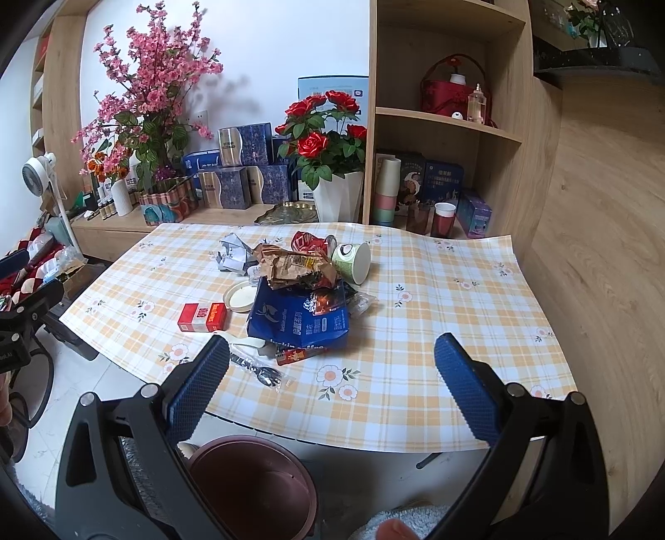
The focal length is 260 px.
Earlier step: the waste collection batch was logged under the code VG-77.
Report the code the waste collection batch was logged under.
The waste collection batch was logged under the code VG-77.
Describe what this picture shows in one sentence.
Two black gripper jaws with blue pads reach toward a table with a checked floral cloth and a pile of rubbish on it, with a bin below and flowers, boxes and wooden shelves behind.
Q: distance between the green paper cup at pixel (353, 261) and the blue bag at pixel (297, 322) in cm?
The distance separating the green paper cup at pixel (353, 261) and the blue bag at pixel (297, 322) is roughly 17.1 cm.
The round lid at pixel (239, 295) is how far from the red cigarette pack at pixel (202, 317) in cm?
The estimated distance from the round lid at pixel (239, 295) to the red cigarette pack at pixel (202, 317) is 10.0 cm.
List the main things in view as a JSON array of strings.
["table with checked cloth", "pile of crumpled rubbish", "red and white box", "paper cup", "brown bin", "pink flowers", "red flowers in a white vase", "blue boxes", "wooden shelves", "gripper jaws"]
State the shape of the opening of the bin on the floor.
Round
